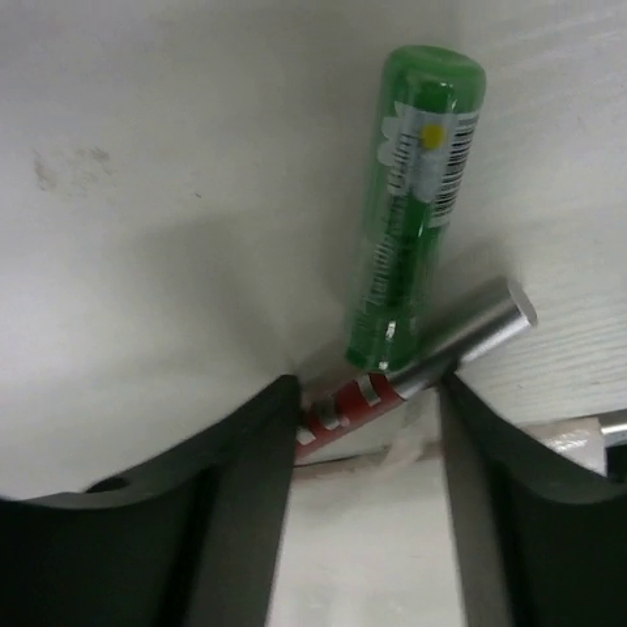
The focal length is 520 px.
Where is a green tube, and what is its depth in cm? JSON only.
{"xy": [431, 85], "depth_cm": 8.7}
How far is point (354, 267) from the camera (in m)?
0.120
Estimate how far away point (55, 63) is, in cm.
9.8
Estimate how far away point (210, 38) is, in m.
0.095
